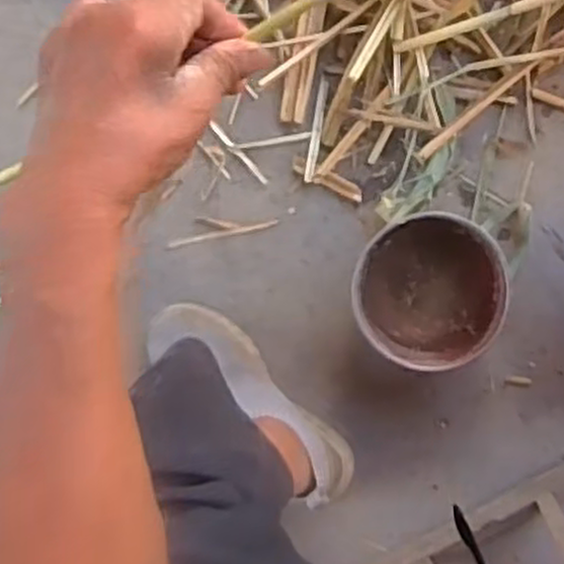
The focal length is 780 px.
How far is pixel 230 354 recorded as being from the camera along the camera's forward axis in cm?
85.3

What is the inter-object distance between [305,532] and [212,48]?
640 millimetres

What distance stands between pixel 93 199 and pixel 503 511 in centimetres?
67.1

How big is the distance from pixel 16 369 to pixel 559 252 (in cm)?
66.6

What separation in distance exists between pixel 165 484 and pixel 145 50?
0.818 feet

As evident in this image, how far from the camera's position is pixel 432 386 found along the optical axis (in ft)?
2.901

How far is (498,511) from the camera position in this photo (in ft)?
2.842

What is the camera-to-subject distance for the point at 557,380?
865 mm

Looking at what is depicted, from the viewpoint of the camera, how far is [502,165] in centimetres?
85.2

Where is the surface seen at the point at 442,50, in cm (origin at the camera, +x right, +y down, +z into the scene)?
(17.7, -25.3, 82.7)

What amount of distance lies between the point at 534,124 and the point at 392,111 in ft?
0.552

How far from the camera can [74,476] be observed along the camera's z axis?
0.360 metres

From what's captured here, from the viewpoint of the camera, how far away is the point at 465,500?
88.8cm

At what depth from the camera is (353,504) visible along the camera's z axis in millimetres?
905

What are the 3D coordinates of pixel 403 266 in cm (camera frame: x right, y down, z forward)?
(13.5, -1.7, 84.3)

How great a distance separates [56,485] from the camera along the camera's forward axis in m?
0.357

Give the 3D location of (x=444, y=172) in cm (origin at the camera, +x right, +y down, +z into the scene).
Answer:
(18.4, -12.3, 85.8)

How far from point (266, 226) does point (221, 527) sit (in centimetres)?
44.3
